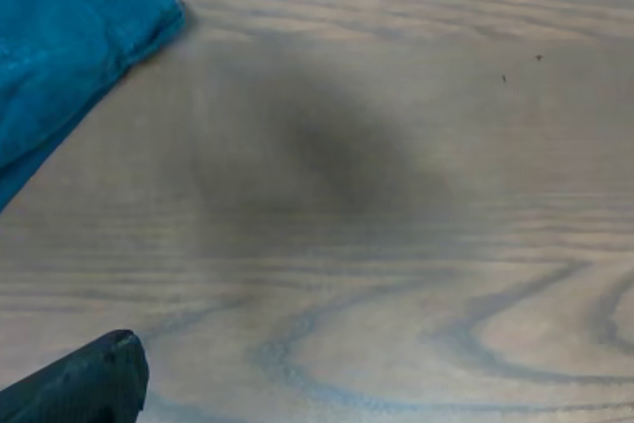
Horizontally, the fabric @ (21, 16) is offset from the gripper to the left.
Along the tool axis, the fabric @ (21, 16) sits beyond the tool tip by 0.224m.
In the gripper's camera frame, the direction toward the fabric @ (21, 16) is up.
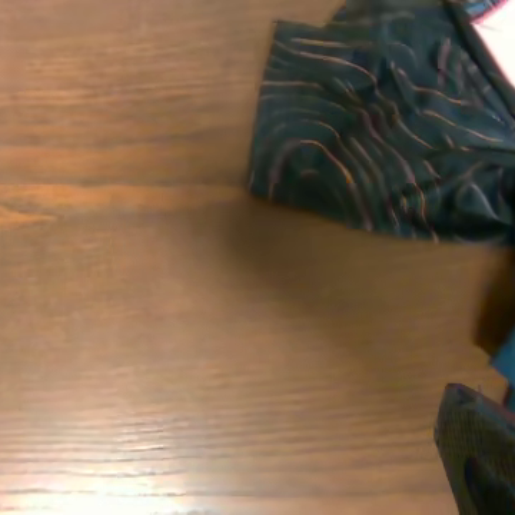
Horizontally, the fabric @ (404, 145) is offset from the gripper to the right.
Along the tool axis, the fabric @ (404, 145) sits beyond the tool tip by 0.209m.
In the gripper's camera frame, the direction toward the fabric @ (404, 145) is up.
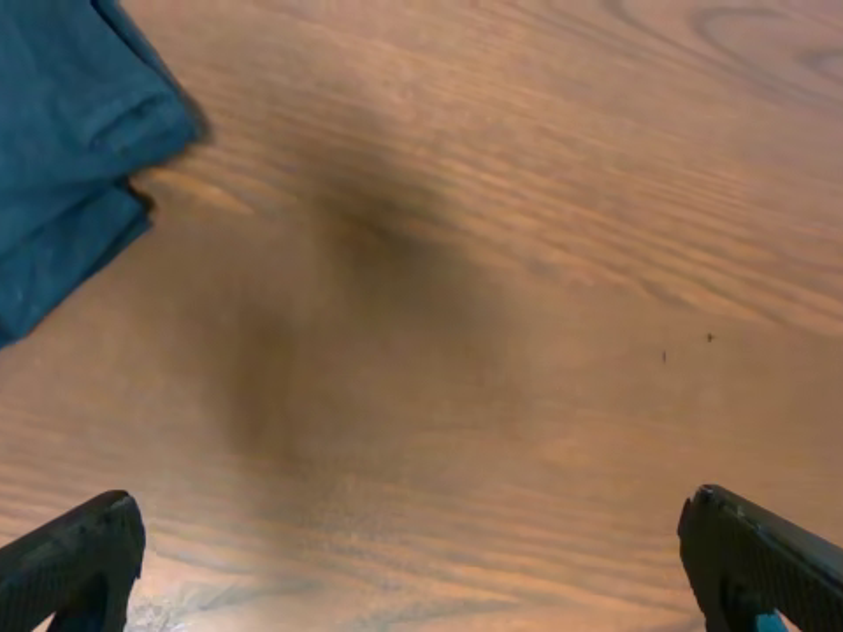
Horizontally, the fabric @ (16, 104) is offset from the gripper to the left.
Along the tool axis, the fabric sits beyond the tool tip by 0.204m.
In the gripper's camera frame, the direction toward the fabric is up.
